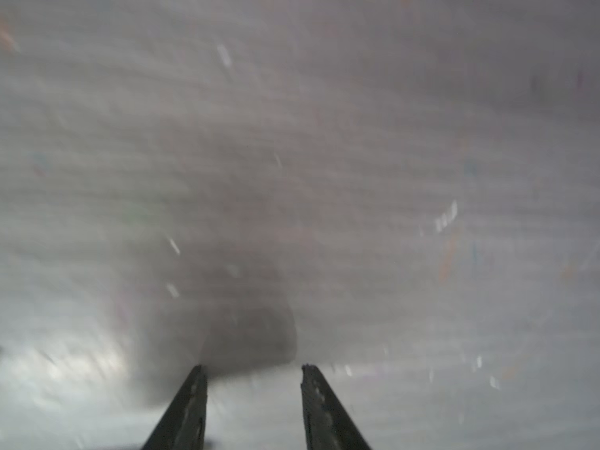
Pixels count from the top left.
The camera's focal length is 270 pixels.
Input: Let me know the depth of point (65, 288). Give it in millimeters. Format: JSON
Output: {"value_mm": 72}
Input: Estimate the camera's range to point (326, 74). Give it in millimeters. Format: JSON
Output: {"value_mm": 92}
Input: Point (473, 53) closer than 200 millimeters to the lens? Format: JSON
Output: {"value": true}
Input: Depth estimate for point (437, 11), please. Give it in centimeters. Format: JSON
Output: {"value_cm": 10.3}
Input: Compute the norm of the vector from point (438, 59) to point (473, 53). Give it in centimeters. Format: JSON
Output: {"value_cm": 1.6}
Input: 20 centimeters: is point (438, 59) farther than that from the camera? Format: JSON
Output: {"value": false}
